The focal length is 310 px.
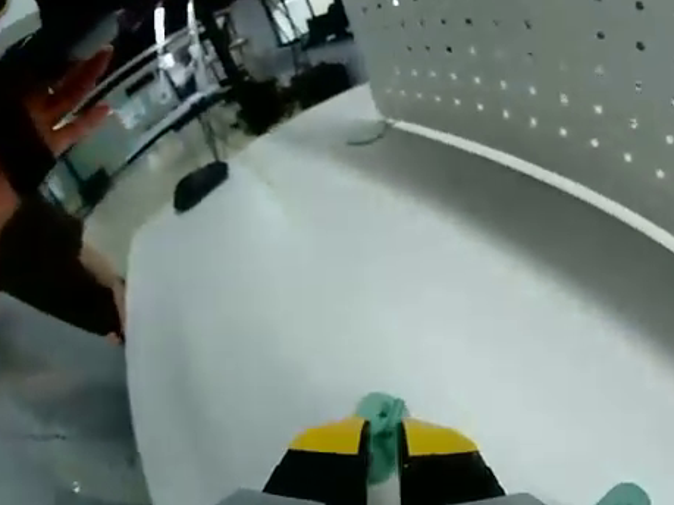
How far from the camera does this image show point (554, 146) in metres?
0.178

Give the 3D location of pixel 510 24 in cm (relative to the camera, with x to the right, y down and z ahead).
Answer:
(10.8, -16.0, 14.4)

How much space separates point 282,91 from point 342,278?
160.41 inches

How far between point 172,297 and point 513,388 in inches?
11.50

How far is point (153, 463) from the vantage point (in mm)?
154

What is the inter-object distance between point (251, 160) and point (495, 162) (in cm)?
34.2

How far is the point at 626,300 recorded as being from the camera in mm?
116

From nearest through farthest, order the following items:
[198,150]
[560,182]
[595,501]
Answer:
[595,501] → [560,182] → [198,150]

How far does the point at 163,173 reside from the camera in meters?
3.540

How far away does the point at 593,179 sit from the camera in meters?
0.160

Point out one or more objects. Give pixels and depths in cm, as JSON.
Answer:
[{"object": "green hook", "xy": [381, 426], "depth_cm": 12.5}, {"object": "pegboard", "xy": [613, 103], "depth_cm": 11.5}, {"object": "table", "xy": [422, 279], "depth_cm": 18.4}]

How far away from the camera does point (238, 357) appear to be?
0.194 metres

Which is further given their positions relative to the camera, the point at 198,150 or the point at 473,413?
the point at 198,150

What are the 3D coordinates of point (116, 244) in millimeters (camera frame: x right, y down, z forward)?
(-2482, -140, 2849)

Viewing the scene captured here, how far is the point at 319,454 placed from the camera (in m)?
0.072

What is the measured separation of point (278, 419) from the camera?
15.2cm

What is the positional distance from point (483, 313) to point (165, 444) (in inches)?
8.90
